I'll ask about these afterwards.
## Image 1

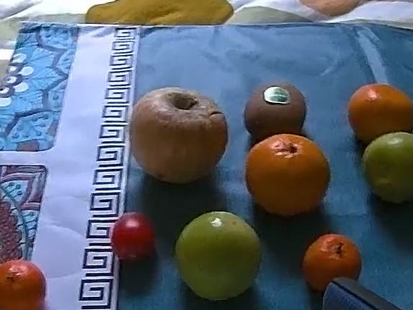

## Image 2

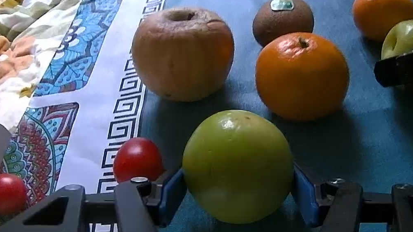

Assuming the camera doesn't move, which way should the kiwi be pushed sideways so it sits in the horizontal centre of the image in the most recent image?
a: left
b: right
a
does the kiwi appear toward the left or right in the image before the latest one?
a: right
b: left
a
